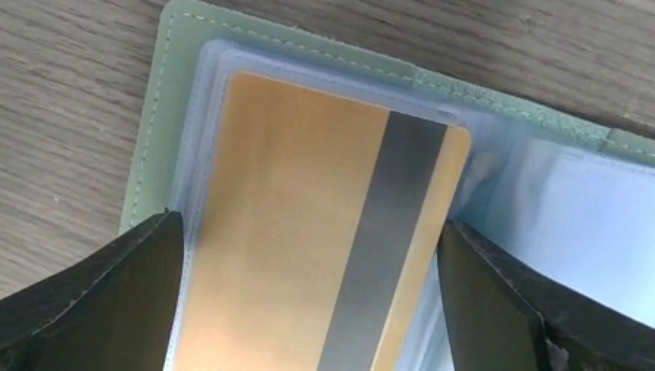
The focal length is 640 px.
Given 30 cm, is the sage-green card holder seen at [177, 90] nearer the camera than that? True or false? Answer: true
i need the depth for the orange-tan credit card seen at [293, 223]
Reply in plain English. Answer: 14.8 cm or so.
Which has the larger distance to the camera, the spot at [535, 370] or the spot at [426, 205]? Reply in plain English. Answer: It would be the spot at [426, 205].
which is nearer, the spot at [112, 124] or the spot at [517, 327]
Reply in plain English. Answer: Looks like the spot at [517, 327].
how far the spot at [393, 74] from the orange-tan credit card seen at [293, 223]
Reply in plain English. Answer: About 4.1 cm, straight-line.
